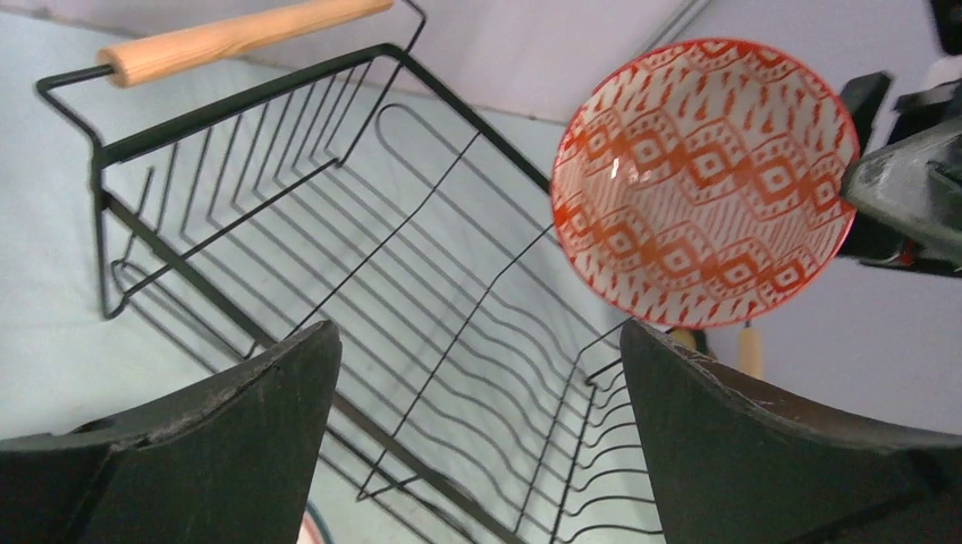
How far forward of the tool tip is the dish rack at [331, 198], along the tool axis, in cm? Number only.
29.5
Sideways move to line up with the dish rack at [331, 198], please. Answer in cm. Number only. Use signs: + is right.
-15.2
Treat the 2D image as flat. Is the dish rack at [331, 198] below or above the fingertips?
above
